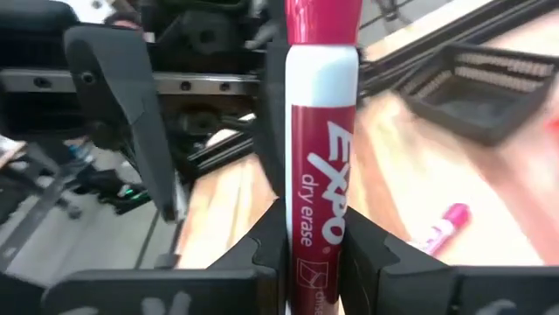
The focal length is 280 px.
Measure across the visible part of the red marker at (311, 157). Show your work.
Actual span ~ 1.5 cm
Edges: (286, 157), (349, 157)
Apparent span = 349 - 286 = 63 px
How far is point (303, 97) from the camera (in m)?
0.063
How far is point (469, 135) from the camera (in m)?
0.341
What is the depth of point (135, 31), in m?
0.115
